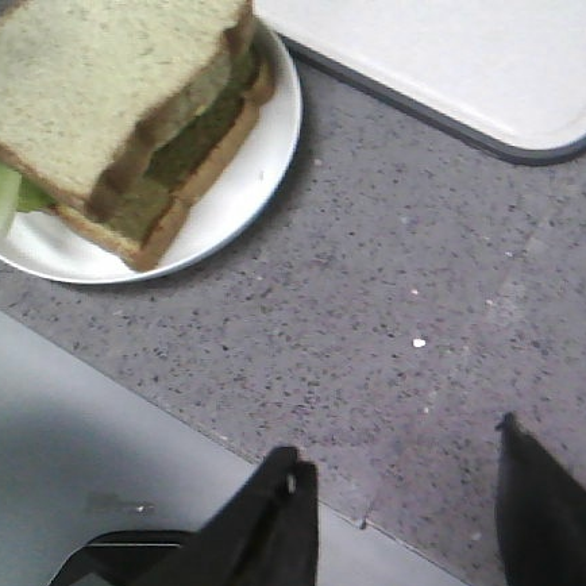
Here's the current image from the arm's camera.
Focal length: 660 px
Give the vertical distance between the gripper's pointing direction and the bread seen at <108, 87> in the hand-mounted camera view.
up by 5.9 cm
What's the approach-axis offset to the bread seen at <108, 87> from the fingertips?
21.0 cm
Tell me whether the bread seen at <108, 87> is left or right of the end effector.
left
